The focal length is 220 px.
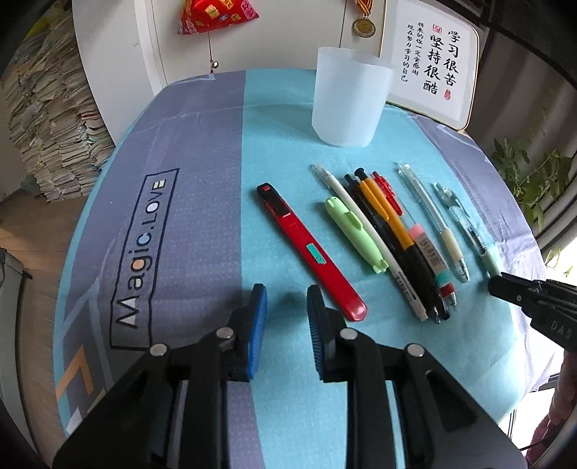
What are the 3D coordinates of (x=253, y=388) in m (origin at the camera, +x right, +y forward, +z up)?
(-0.021, 0.103, -0.087)

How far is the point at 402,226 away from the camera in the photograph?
0.14m

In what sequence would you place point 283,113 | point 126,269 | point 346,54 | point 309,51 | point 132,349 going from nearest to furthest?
point 132,349
point 126,269
point 346,54
point 283,113
point 309,51

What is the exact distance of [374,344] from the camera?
6.9 cm

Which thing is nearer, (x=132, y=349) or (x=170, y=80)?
(x=132, y=349)

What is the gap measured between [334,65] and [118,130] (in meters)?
0.76

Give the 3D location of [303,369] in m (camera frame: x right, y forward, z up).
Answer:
(0.008, 0.111, -0.077)

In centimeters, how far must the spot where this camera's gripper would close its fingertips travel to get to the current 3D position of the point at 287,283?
0.9

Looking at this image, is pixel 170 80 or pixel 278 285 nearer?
pixel 278 285

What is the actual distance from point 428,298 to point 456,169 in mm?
202

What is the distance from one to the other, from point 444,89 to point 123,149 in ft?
1.65

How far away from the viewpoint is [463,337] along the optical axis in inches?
4.62

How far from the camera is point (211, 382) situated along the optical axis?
0.05 metres

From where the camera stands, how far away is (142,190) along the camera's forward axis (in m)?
0.17

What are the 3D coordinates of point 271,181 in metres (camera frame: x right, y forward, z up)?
(-0.016, 0.184, 0.046)

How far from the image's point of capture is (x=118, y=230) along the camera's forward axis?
0.493 ft

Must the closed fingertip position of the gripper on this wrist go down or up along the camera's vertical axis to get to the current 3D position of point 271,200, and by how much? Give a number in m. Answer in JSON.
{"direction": "up", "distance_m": 0.061}

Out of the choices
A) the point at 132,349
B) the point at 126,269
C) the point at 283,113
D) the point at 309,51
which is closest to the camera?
the point at 132,349

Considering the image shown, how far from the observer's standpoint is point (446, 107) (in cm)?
26.5

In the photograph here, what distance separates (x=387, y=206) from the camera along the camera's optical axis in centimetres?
15.5

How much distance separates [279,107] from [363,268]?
0.23 meters

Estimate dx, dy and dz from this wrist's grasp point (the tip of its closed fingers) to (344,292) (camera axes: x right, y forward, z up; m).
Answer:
(0.034, 0.000, 0.000)

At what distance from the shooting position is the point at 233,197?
0.567 ft

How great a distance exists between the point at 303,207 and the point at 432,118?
322 mm

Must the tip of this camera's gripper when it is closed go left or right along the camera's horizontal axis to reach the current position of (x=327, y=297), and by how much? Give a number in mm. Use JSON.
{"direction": "right", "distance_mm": 24}

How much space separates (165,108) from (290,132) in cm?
21.3

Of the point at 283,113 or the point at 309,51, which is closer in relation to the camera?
the point at 283,113
